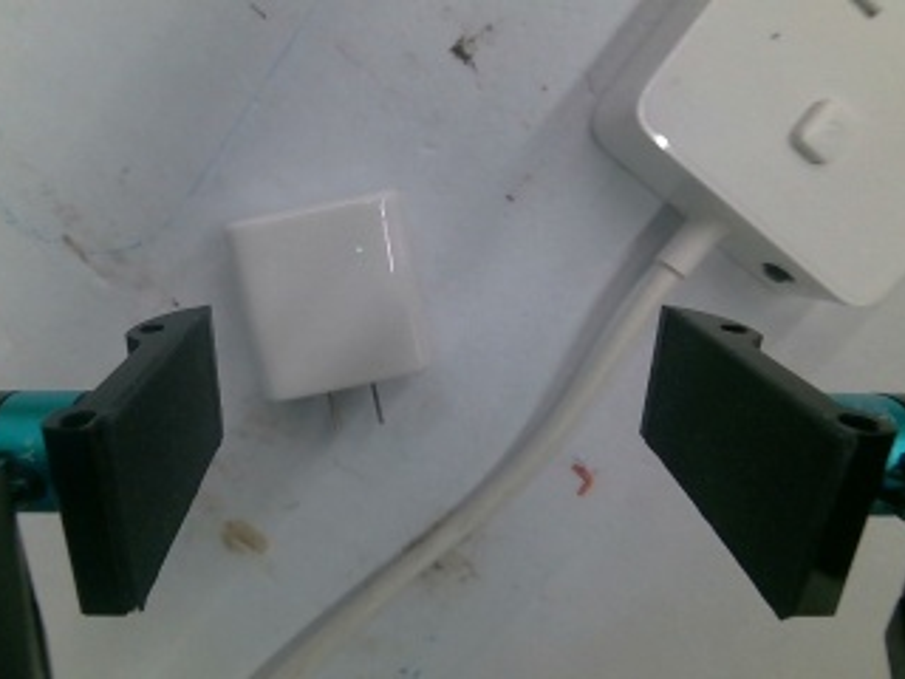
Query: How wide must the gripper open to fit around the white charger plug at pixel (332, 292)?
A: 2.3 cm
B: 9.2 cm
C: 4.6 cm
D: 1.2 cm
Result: C
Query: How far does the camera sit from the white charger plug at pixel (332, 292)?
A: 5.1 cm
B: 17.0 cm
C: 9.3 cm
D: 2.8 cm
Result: B
